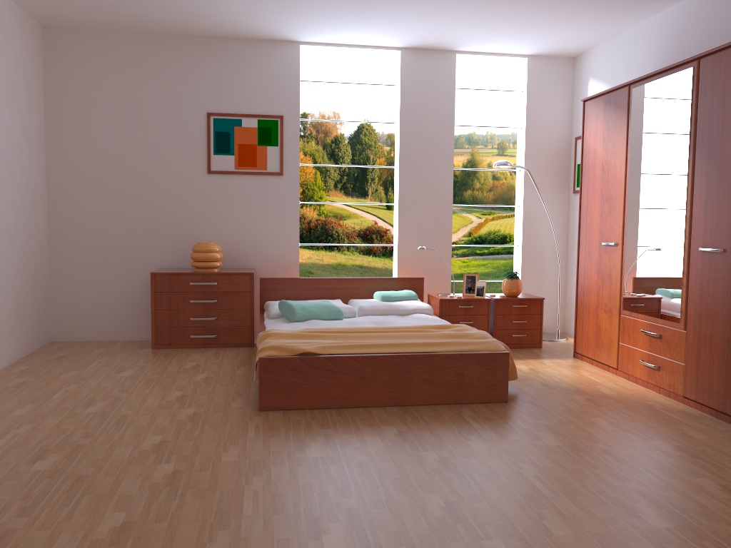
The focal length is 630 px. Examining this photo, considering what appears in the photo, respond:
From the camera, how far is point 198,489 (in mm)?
2429

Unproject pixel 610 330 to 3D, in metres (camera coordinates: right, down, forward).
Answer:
(1.72, 0.39, 4.45)

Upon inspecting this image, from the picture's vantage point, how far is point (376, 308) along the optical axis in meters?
4.94

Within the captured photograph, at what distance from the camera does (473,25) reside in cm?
498

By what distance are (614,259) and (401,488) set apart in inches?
105

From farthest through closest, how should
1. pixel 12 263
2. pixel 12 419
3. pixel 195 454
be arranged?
pixel 12 263
pixel 12 419
pixel 195 454

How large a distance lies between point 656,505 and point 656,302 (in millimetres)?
1879

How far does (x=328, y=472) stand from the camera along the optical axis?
103 inches

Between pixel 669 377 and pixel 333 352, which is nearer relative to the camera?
pixel 333 352

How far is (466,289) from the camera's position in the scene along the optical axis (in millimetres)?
5329

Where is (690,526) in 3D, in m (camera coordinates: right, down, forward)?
(1.11, 0.87, 2.17)

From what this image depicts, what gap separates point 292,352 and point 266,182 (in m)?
2.41

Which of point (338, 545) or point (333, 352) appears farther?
point (333, 352)

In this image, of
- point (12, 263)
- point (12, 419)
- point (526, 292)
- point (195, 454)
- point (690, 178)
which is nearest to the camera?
point (195, 454)

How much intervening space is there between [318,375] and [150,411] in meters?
0.92

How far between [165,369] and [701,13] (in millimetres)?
4335

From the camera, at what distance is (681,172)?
3692mm

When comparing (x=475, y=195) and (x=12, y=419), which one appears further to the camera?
(x=475, y=195)

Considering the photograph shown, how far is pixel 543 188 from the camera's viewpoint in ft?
19.5

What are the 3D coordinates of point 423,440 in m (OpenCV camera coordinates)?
(0.28, 0.79, 3.01)

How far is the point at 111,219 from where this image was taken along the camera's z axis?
5.35 m

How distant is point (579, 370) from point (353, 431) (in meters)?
2.10

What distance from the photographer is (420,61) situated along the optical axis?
18.6ft
